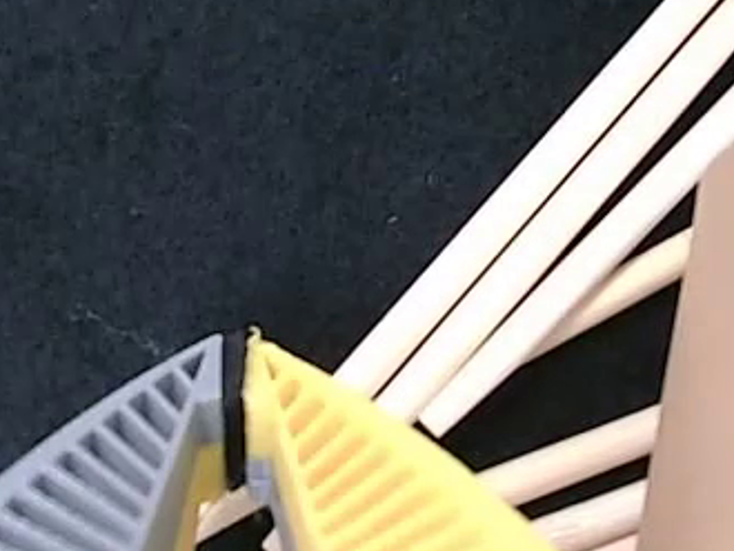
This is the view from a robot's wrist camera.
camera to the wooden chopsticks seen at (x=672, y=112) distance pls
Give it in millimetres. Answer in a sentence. I'd estimate 137 millimeters.
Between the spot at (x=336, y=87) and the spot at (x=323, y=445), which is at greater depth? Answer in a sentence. The spot at (x=336, y=87), it's more distant.
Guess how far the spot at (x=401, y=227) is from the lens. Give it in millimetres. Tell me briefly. Approximately 138 millimeters.
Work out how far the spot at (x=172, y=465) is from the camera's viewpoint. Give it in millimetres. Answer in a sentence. The depth is 103 millimeters.
